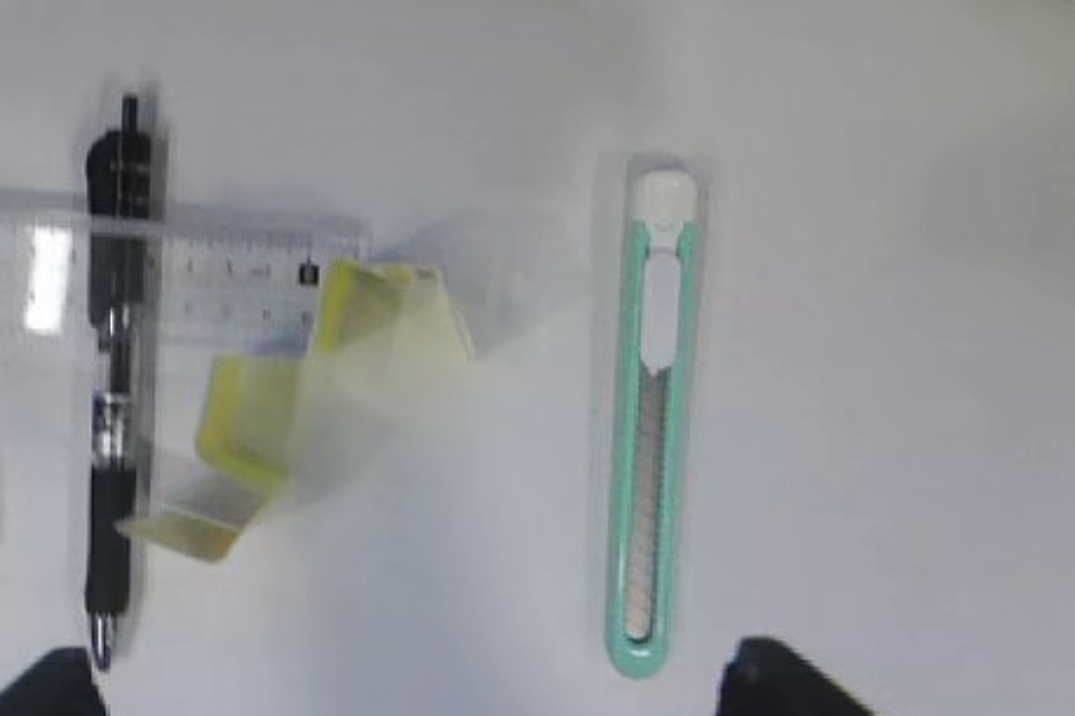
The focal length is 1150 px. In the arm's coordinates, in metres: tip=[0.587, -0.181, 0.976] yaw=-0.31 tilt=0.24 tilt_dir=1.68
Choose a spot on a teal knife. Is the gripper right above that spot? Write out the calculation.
Teal knife: pixel (656, 421)
Spot straight below the gripper: (460, 393)
Error right in the picture ≈ 0.050 m
Error up in the picture ≈ -0.005 m
Picture right, in the arm's axes = (cos(yaw), sin(yaw)) = (cos(-0.31), sin(-0.31)) = (0.952, -0.305)
Picture up, in the arm's axes = (-sin(yaw), cos(yaw)) = (0.305, 0.952)
Move = error right × picture right + error up × picture up = 0.050 × (0.952, -0.305) + (-0.005) × (0.305, 0.952) = (0.046, -0.020) m
Goal = tip + move = (0.587, -0.181) + (0.046, -0.020) = (0.633, -0.201) m
Distance to move = √(0.046² + (-0.020)²) = 0.050 m
Lined up (within 0.02 m)? 0.050 ≥ 0.02, so no
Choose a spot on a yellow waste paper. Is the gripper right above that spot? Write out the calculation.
Yellow waste paper: pixel (294, 395)
Spot straight below the gripper: (460, 393)
Error right in the picture ≈ -0.044 m
Error up in the picture ≈ -0.001 m
Picture right, in the arm's axes = (cos(yaw), sin(yaw)) = (cos(-0.31), sin(-0.31)) = (0.952, -0.305)
Picture up, in the arm's axes = (-sin(yaw), cos(yaw)) = (0.305, 0.952)
Move = error right × picture right + error up × picture up = -0.044 × (0.952, -0.305) + (-0.001) × (0.305, 0.952) = (-0.042, 0.012) m
Goal = tip + move = (0.587, -0.181) + (-0.042, 0.012) = (0.545, -0.169) m
Distance to move = √((-0.042)² + 0.012²) = 0.044 m
Lined up (within 0.02 m)? 0.044 ≥ 0.02, so no
